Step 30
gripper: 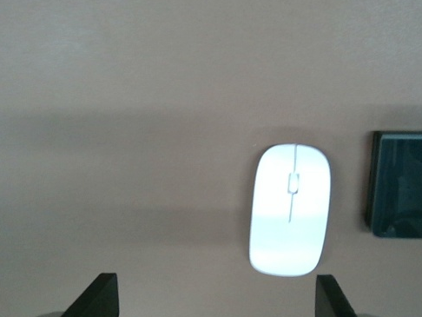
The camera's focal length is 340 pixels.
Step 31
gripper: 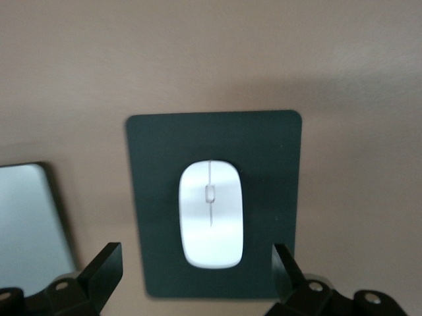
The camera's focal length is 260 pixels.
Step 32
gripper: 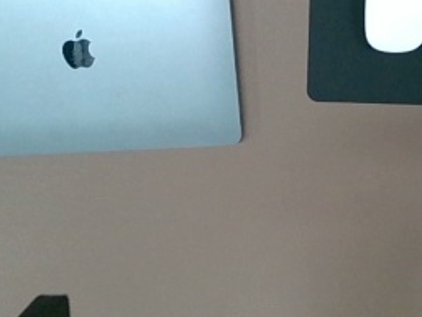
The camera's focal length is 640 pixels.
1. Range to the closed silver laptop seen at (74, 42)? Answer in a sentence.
The estimated depth of the closed silver laptop seen at (74, 42) from the camera is 628mm.
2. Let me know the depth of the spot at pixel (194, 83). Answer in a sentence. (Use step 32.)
The camera is separated from the spot at pixel (194, 83) by 621mm.
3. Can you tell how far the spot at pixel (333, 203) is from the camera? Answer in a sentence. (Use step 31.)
Looking through the camera, the spot at pixel (333, 203) is about 253mm away.
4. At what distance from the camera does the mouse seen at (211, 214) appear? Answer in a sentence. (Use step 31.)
Relative to the camera, the mouse seen at (211, 214) sits at a depth of 236mm.
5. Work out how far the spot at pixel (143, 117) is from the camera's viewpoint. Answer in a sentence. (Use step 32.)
The depth of the spot at pixel (143, 117) is 642mm.
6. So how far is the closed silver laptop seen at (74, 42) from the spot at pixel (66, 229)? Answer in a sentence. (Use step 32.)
A string stretched from the closed silver laptop seen at (74, 42) to the spot at pixel (66, 229) would measure 201mm.
